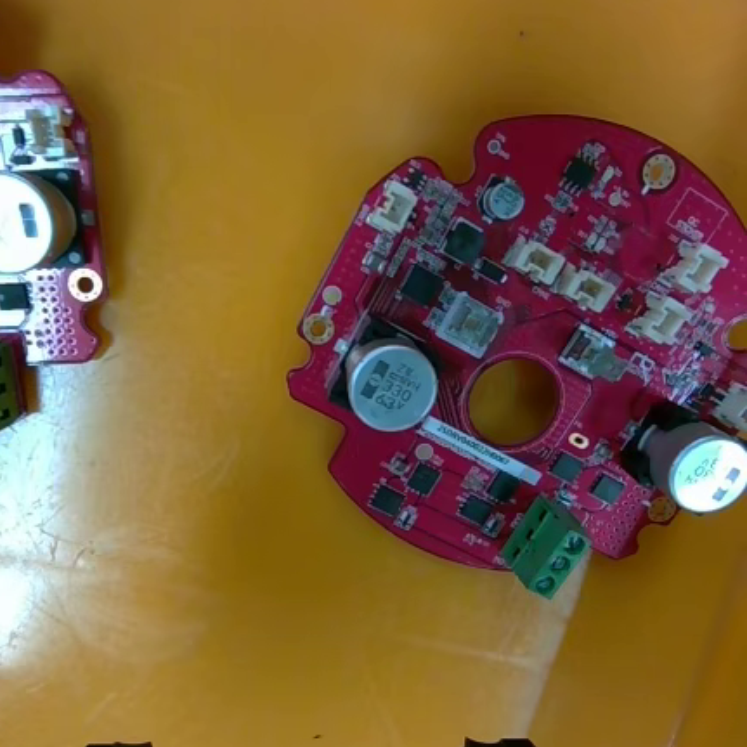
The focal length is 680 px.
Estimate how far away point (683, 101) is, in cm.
13.7
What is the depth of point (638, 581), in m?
0.16
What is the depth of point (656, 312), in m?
0.13
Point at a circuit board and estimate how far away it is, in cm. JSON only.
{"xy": [626, 274], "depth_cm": 12.9}
